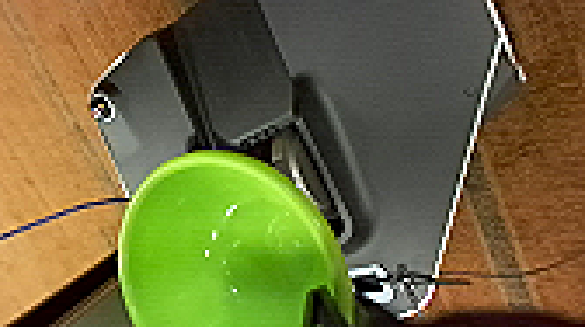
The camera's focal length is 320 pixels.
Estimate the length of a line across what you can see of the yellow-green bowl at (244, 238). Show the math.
Real size ≈ 9.8 cm
Opposite edges: (120, 238), (336, 238)
Size in pixels = 336 - 120 = 216 px
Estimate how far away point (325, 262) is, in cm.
13.0
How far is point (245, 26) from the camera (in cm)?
46.8
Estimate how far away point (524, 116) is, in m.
0.57
